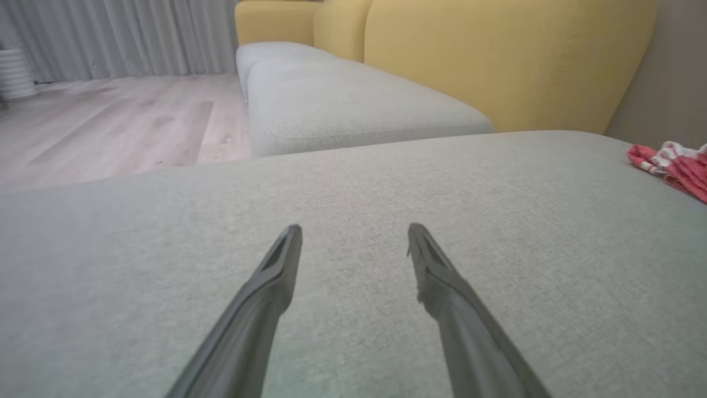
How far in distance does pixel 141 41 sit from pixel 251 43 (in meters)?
1.33

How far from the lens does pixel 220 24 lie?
2.75m

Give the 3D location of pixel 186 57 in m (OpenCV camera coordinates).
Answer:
(-1.785, -1.638, 2.805)

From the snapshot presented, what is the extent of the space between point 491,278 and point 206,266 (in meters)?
0.18

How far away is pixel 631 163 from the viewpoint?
0.34 m

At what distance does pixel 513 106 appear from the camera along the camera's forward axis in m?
0.65

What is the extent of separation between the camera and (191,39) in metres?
2.74

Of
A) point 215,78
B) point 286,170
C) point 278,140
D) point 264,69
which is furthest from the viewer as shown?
point 215,78

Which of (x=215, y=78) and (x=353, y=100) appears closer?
(x=353, y=100)

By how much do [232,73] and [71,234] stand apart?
3.33m

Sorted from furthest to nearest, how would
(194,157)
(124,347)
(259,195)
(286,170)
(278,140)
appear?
(194,157) → (278,140) → (286,170) → (259,195) → (124,347)

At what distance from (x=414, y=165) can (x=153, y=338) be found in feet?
0.85

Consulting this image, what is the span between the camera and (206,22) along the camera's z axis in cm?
270.5

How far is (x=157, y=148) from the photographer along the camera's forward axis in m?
1.24

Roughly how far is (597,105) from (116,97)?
2.87m

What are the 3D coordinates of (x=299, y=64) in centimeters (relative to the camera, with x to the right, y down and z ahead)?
(-20.0, -54.3, 99.2)

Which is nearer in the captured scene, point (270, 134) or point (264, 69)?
point (270, 134)

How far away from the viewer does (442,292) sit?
3.04 inches

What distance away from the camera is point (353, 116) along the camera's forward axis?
55.2cm

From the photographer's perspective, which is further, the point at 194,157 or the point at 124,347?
the point at 194,157

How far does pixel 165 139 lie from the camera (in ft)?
4.38

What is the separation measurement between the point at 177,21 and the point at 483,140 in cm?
348.6

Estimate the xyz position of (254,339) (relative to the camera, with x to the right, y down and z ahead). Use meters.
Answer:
(-0.024, 0.031, 0.065)
